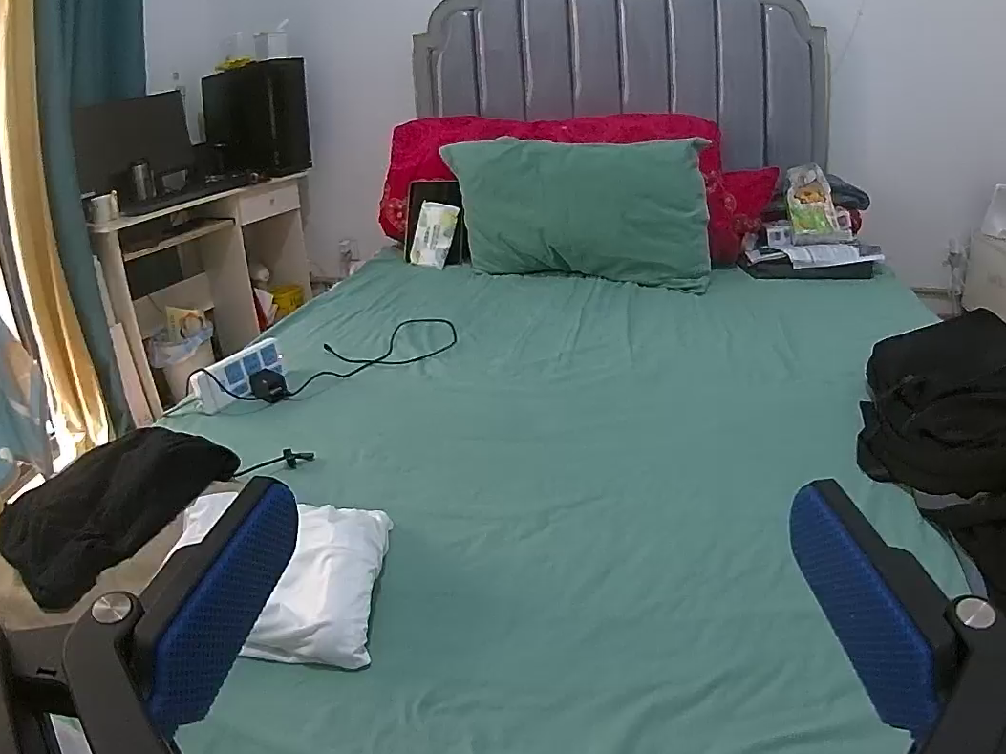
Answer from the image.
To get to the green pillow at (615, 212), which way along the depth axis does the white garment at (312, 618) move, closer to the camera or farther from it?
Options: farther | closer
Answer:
farther
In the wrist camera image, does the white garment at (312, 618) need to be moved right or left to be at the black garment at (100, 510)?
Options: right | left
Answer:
left
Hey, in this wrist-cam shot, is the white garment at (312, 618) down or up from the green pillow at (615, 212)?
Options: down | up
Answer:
down
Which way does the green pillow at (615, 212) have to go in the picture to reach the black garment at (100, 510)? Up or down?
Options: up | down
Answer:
down
